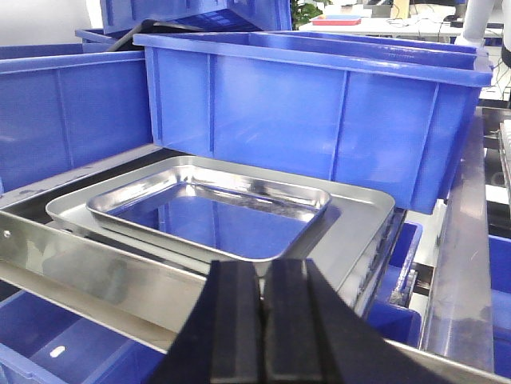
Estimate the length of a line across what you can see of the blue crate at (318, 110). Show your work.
Physical size: about 44.5 cm
Opposite edges: (149, 84), (466, 133)
Size in the image = sqrt((466 - 149)^2 + (133 - 84)^2) = 321 px
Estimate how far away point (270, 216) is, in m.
0.468
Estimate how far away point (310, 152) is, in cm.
52.8
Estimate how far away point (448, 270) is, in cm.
33.1
